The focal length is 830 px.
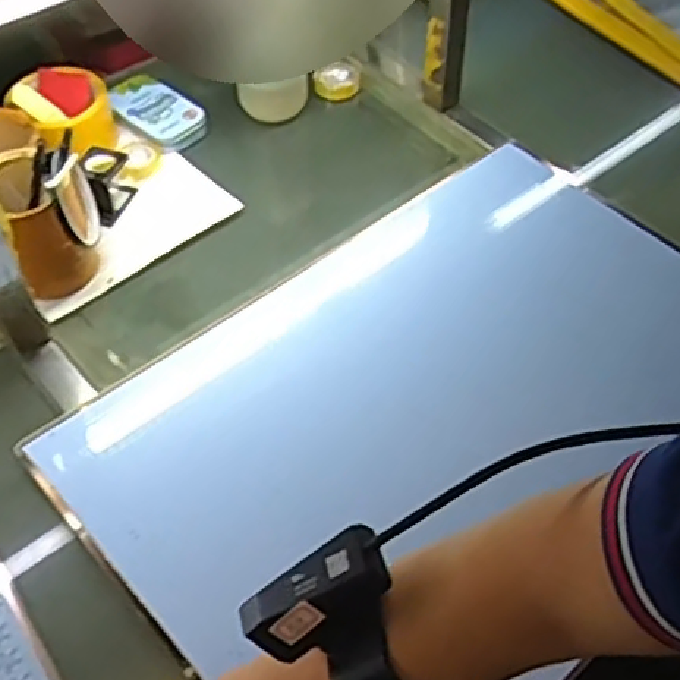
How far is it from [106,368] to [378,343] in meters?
0.29

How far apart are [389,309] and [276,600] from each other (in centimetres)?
53.4

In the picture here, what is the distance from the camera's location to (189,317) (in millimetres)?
770

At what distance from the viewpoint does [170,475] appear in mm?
840

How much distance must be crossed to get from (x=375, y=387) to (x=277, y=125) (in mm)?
320

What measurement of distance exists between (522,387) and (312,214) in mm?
314

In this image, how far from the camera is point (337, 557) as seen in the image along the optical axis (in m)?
0.38

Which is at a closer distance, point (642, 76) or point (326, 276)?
point (326, 276)

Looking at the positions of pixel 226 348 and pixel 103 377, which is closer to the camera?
pixel 103 377

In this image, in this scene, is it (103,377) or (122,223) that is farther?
(122,223)

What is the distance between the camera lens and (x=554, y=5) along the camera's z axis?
1.15 meters

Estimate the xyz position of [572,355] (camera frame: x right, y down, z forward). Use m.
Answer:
(0.243, 0.016, 0.860)

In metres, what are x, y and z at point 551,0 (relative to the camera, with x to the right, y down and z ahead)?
(0.295, -0.470, 1.156)

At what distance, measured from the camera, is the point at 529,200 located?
901 millimetres

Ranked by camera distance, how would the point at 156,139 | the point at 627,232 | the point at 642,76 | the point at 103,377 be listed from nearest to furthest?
the point at 103,377, the point at 627,232, the point at 156,139, the point at 642,76

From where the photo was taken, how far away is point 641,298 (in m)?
0.81

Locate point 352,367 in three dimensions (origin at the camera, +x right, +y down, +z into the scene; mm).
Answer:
(14, 29, 892)

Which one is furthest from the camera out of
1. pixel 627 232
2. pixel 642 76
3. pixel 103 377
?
pixel 642 76

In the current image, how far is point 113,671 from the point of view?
0.62 metres

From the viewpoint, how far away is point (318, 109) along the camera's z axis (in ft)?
3.24

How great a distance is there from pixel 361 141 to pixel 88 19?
0.79 metres

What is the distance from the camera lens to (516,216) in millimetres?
882
